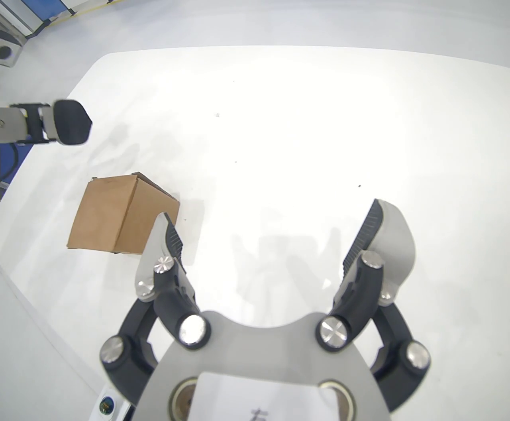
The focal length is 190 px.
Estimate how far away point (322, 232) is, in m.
0.227
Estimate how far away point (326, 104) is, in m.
0.292
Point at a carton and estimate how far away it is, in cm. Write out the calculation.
Location: (116, 215)
Opposite edges: (120, 252), (128, 174)
Apparent size = √((128 − 120)² + (252 − 174)²) = 78 px
Actual size ≈ 8.2 cm
Distance = focal length × actual size / apparent size = 190 × 8.2 / 78 = 20.0 cm
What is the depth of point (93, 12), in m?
2.814
